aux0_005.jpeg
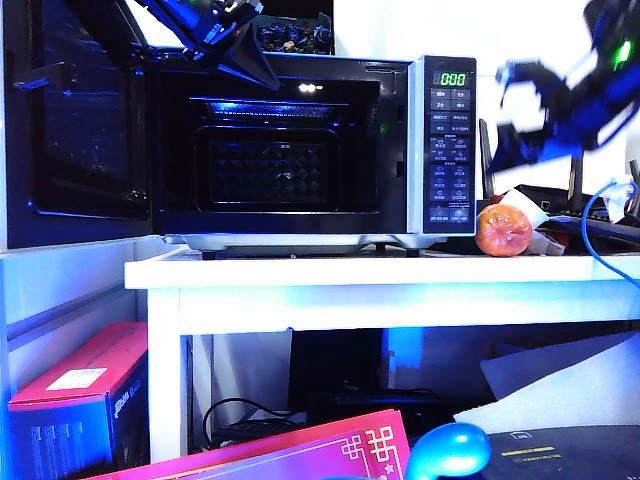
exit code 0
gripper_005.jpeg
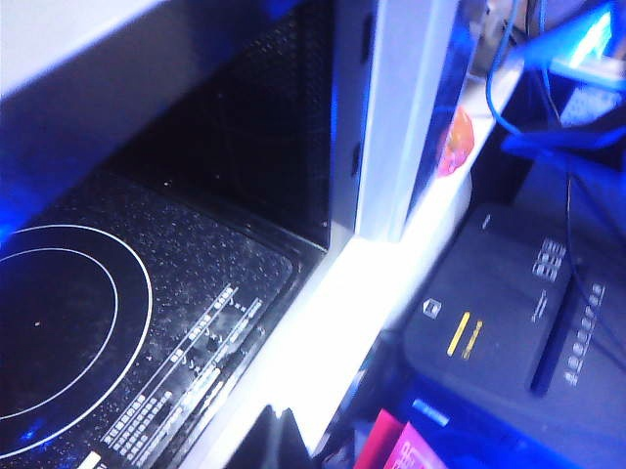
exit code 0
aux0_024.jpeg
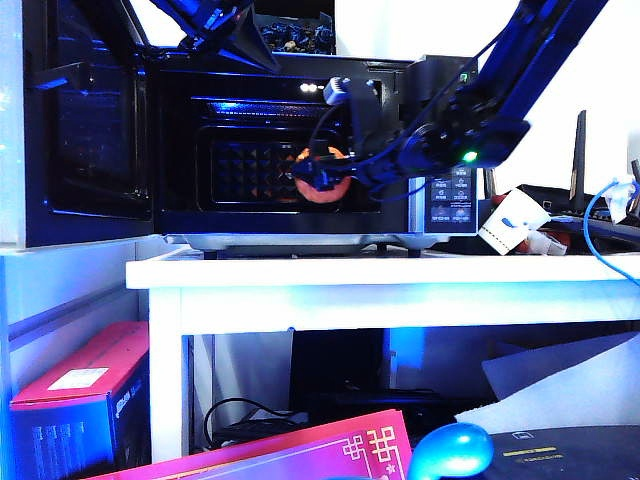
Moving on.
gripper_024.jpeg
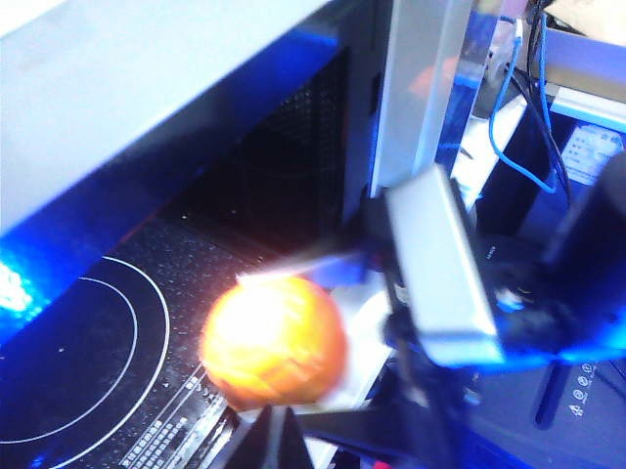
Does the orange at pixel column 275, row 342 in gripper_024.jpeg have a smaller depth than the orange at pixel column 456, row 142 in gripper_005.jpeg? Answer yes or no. yes
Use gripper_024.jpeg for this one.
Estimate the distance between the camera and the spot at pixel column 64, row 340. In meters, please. 0.289 metres
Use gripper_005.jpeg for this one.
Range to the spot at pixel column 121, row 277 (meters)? 0.289 metres
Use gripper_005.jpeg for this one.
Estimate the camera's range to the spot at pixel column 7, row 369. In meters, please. 0.251 metres
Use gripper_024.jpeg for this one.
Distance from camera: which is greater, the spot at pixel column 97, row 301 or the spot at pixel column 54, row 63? the spot at pixel column 97, row 301
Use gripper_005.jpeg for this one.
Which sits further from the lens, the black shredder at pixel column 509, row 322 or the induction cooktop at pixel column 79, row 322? the black shredder
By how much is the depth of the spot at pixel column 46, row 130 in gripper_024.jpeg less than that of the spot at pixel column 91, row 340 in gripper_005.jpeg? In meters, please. 0.162 metres
